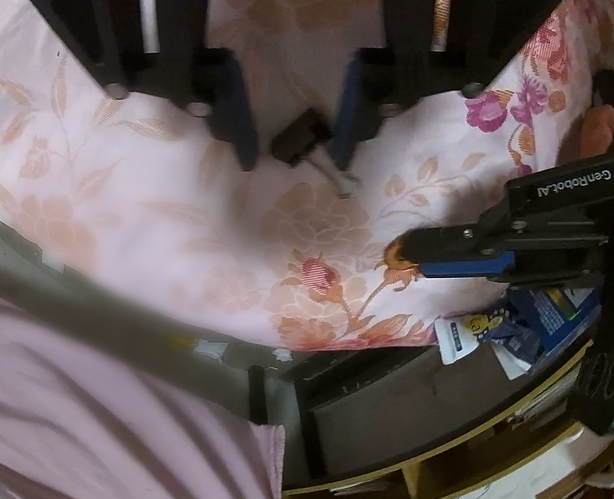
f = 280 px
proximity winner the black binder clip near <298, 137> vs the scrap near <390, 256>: The black binder clip
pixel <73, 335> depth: 63.3 centimetres
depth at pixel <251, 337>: 19.0 centimetres
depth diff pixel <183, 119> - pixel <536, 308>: -7.3 centimetres
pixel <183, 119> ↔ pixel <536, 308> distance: 27.6 centimetres
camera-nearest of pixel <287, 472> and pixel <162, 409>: Pixel <162, 409>
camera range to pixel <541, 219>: 8.1 centimetres
